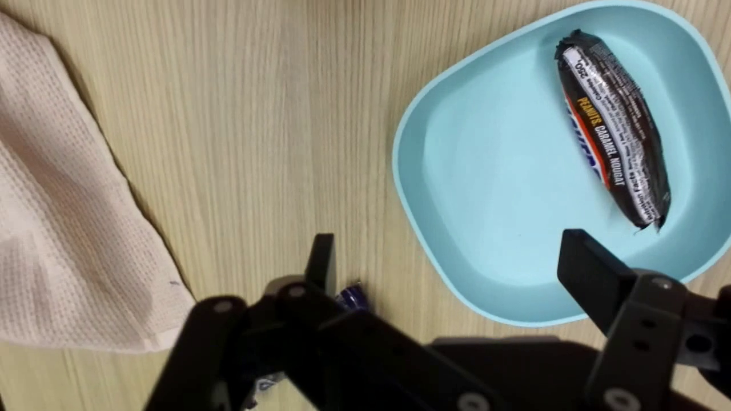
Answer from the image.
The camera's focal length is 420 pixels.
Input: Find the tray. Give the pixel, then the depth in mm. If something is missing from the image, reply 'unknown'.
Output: 485,172, 285 mm
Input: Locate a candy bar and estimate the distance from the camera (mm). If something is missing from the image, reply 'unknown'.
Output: 616,132, 238 mm
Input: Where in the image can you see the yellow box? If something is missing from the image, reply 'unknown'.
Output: unknown
